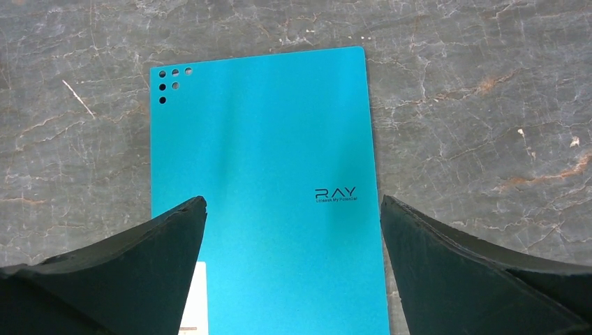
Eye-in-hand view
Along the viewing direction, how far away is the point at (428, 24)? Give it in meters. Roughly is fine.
The camera is 0.32 m from the point at (428, 24).

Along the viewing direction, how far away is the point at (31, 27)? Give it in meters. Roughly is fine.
The camera is 0.38 m from the point at (31, 27).

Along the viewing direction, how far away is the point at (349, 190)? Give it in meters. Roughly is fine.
The camera is 0.30 m from the point at (349, 190).

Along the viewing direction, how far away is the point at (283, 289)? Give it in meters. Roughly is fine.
The camera is 0.30 m from the point at (283, 289).

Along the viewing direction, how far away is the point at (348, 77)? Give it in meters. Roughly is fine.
The camera is 0.31 m from the point at (348, 77).

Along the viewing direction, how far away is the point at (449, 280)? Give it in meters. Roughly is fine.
The camera is 0.08 m from the point at (449, 280).

